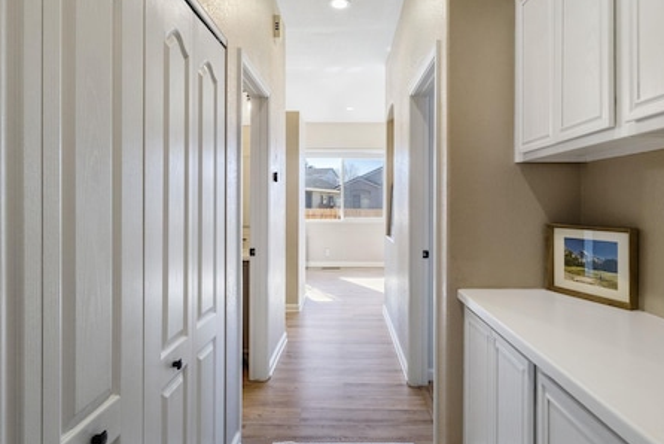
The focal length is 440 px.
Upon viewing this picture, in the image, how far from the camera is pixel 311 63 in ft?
15.4

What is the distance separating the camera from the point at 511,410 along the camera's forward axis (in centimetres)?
144

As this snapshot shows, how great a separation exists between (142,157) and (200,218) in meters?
0.53

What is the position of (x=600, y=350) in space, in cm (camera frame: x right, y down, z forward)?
(75, 36, 120)

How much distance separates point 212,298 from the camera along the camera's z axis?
6.30ft

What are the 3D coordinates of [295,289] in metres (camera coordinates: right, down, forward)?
(-0.41, 0.77, 5.03)

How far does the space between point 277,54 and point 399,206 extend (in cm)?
154

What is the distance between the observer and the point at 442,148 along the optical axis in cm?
206

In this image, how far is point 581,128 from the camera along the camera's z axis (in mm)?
1452

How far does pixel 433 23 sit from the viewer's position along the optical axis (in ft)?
7.31

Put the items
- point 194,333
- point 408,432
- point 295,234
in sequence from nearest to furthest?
point 194,333 → point 408,432 → point 295,234

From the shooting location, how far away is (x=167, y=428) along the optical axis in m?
1.46

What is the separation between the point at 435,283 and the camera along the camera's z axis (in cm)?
222

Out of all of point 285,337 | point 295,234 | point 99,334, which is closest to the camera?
point 99,334

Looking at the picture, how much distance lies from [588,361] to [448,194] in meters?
0.97

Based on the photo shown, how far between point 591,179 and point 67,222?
6.42 feet

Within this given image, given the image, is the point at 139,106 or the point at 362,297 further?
the point at 362,297

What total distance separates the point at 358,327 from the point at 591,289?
9.68 feet

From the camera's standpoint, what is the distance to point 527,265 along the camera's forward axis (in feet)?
6.46

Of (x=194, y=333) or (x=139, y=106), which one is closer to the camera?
(x=139, y=106)

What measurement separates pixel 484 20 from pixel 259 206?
1.83 meters

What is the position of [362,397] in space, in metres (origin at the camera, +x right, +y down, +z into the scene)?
(0.20, 1.14, 2.89)

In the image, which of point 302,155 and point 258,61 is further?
point 302,155
